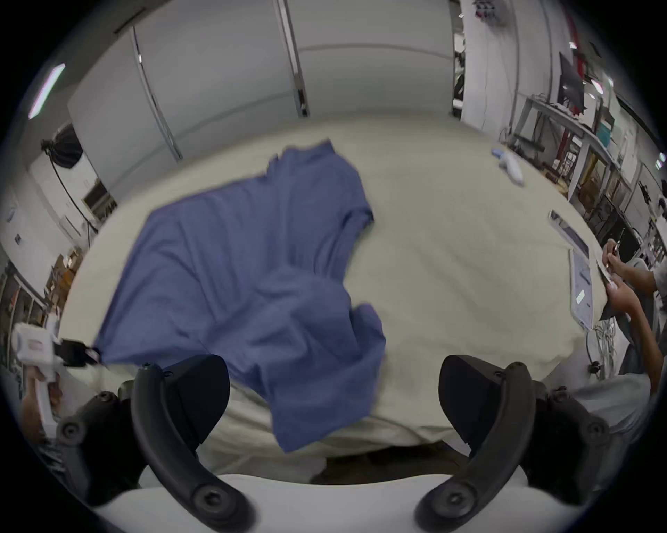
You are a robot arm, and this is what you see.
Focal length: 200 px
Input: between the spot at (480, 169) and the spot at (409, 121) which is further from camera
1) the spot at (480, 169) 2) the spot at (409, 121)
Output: 2
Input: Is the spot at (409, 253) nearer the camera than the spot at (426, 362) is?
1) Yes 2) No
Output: 2
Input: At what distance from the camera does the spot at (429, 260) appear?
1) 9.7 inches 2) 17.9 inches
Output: 1
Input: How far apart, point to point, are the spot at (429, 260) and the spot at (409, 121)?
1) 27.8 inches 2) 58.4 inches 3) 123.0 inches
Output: 1
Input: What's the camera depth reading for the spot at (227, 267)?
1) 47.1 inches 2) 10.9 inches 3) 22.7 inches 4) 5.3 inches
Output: 2
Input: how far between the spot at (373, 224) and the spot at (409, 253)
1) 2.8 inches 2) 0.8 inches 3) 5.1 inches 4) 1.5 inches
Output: 1
